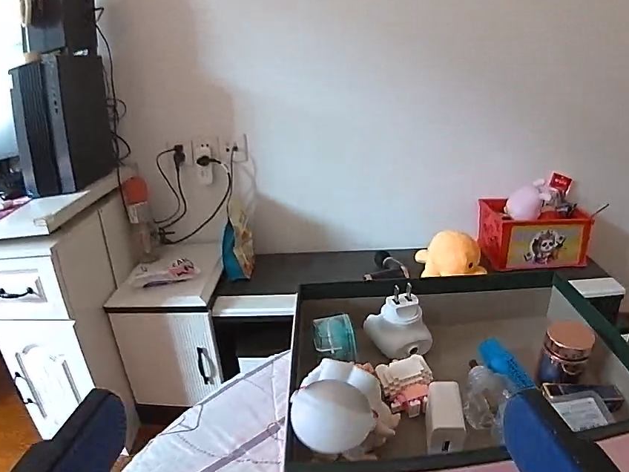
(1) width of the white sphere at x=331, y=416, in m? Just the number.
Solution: 0.047
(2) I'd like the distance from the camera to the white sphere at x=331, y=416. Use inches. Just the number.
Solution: 9.7
